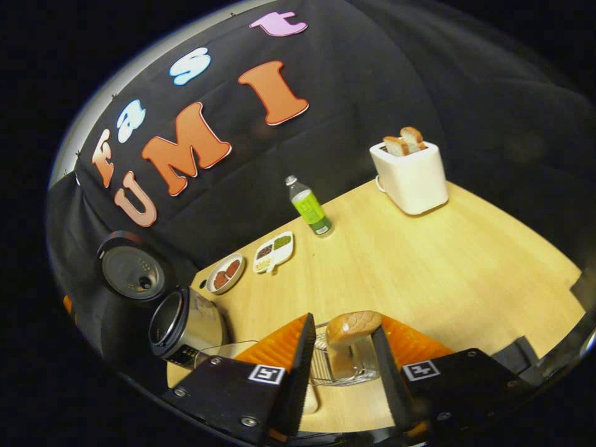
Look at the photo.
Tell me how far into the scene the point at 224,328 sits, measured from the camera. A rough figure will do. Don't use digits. forty-one centimetres
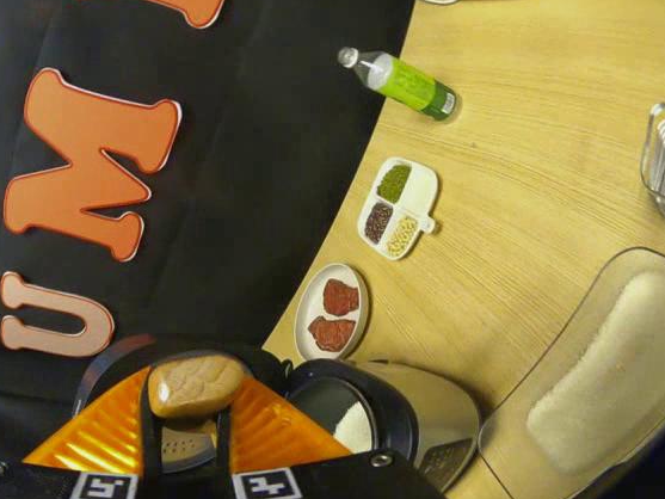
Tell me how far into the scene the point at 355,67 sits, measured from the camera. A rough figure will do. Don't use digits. forty-nine centimetres
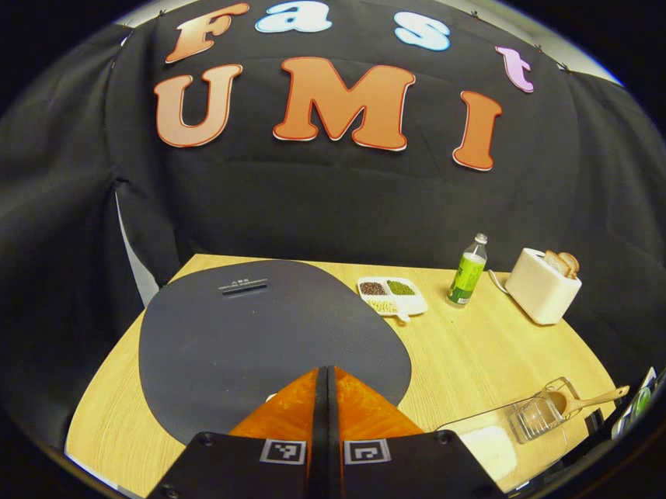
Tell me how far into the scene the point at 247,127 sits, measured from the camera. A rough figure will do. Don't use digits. fifty-seven centimetres
